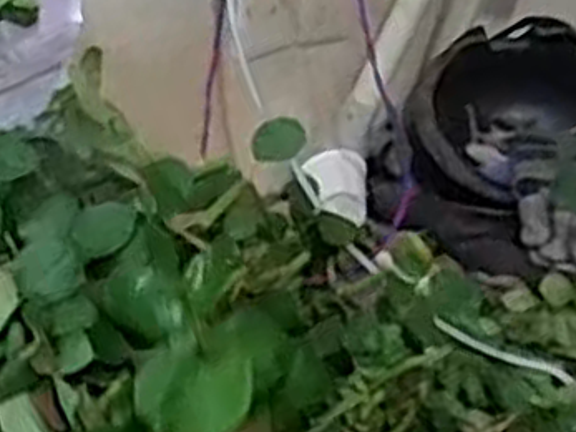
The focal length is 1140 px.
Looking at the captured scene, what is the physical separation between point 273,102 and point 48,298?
27.34 inches

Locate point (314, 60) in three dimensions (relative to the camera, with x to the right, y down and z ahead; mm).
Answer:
(29, -179, 1331)

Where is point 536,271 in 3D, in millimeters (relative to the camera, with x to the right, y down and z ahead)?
(249, 56, 1215)

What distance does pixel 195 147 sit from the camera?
47.22 inches

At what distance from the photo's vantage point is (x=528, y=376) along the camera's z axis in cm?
109.3

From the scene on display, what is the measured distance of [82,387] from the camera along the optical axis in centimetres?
67.9

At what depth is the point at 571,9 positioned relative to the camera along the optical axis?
1.435 m

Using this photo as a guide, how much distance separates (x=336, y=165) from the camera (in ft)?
4.133

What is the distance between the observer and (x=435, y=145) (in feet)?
4.313

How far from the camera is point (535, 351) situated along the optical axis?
113.4cm

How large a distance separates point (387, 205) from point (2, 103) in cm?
57.4

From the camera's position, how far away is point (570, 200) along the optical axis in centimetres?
120.9

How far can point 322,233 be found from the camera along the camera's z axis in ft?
3.490

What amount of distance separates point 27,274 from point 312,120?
27.59 inches

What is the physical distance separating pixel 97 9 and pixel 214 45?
0.169m

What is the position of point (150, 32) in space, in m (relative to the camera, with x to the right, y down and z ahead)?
(-0.131, -0.176, 1.085)
